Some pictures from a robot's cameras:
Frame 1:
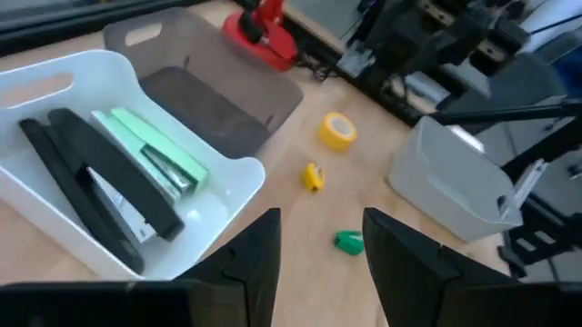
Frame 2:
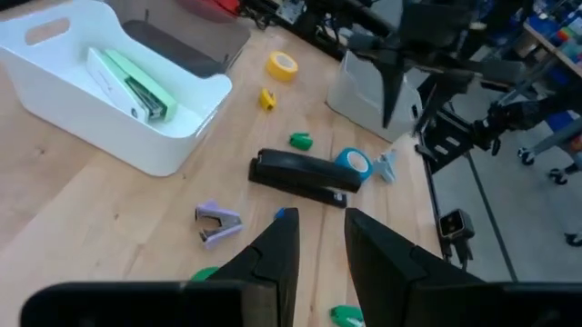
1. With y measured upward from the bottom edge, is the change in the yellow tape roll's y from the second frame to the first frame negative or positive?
negative
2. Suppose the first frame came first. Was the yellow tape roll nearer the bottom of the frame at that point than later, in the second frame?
yes
